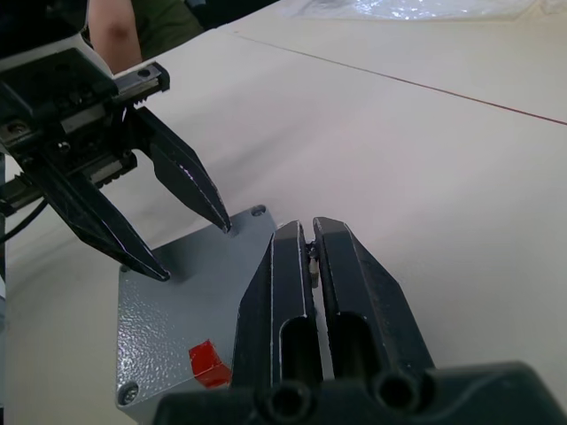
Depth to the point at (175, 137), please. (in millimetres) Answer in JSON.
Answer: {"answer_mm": 168}
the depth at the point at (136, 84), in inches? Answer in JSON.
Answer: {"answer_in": 6.1}
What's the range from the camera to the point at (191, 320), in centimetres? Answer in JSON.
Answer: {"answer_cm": 12.7}
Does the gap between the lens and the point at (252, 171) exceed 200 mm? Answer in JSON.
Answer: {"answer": true}
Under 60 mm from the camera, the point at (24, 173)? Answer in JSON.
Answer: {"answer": false}
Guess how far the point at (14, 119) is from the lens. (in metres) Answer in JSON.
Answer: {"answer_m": 0.127}
